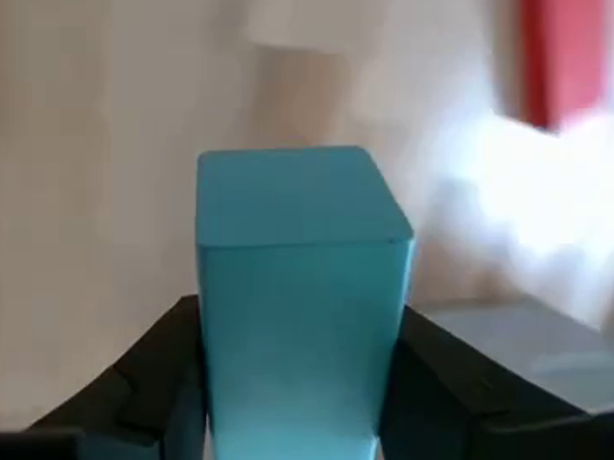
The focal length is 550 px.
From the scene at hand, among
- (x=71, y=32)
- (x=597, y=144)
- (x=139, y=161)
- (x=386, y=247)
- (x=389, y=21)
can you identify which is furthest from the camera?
(x=597, y=144)

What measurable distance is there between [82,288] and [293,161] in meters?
0.117

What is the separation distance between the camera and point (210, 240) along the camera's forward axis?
0.074 m

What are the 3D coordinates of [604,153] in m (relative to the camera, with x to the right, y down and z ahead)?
(0.141, -0.037, 0.282)

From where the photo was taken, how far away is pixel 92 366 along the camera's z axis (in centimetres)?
19.4

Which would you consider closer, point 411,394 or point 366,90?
point 411,394

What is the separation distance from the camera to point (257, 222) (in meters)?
0.078

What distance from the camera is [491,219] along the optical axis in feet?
0.866

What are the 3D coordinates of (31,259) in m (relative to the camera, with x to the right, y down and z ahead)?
(-0.089, 0.010, 0.166)

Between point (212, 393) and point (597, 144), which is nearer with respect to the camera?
point (212, 393)

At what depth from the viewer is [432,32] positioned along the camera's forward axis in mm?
204

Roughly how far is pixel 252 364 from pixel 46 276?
0.117 m

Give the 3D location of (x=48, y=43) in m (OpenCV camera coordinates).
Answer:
(-0.072, -0.052, 0.143)

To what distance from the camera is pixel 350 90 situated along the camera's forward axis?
0.649 feet

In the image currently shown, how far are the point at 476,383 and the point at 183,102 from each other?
12.8cm

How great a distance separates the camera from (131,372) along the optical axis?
0.230ft

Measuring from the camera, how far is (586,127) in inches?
10.49

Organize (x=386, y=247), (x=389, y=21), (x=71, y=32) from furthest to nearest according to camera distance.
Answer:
(x=389, y=21)
(x=71, y=32)
(x=386, y=247)

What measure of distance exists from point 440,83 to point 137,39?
0.382 ft

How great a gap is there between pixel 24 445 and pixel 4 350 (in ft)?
0.551

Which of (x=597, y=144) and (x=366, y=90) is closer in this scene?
(x=366, y=90)

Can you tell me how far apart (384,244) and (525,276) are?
0.241m

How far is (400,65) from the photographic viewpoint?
0.203 metres
